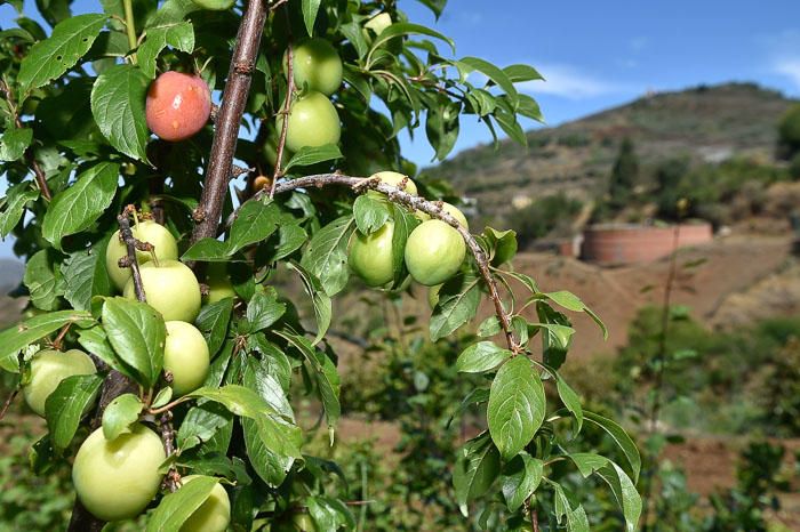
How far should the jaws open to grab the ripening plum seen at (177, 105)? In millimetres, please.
43 millimetres.
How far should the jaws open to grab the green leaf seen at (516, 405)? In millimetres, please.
31 millimetres.
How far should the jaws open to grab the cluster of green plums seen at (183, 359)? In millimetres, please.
97 millimetres.
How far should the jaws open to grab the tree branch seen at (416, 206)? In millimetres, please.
7 millimetres.
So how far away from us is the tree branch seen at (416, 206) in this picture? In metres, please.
0.608 metres.
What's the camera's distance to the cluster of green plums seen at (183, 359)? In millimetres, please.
560 millimetres.
